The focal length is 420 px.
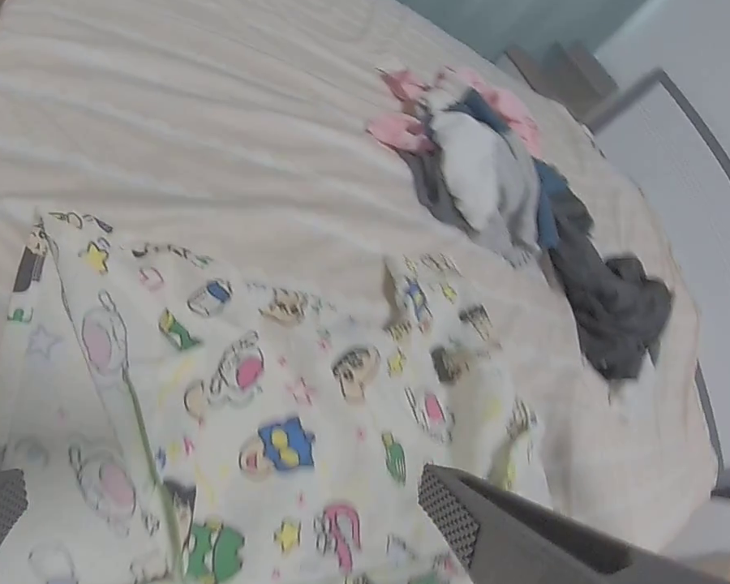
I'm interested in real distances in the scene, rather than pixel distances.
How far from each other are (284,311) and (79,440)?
0.187m

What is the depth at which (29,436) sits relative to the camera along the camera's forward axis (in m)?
0.181

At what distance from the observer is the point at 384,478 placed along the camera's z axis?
0.349 metres

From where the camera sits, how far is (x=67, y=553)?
6.67 inches

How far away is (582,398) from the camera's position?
2.166ft

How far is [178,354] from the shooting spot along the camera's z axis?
0.270 meters

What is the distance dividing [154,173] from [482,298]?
43.7cm

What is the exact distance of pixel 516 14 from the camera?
5.083ft

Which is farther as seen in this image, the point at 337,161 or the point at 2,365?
the point at 337,161

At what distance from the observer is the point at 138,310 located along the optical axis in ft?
0.857

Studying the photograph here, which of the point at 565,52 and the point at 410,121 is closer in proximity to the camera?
the point at 410,121

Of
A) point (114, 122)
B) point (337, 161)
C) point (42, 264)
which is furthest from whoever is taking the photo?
point (337, 161)

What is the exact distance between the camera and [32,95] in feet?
0.898

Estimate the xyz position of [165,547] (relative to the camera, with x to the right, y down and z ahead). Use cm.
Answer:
(-10.9, 15.9, 21.1)

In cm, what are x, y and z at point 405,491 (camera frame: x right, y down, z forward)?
(4.2, 17.2, 35.9)

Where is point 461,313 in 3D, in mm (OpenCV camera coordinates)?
(108, 24, 480)

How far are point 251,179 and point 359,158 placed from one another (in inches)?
7.22

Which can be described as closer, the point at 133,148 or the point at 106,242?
the point at 106,242

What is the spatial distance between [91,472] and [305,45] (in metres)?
0.655

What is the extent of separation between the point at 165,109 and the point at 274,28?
1.038 feet

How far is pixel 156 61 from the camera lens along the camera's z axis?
1.277ft

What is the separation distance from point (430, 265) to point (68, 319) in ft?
1.292

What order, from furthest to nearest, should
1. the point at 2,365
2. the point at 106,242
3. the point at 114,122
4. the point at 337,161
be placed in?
the point at 337,161 > the point at 114,122 > the point at 106,242 > the point at 2,365
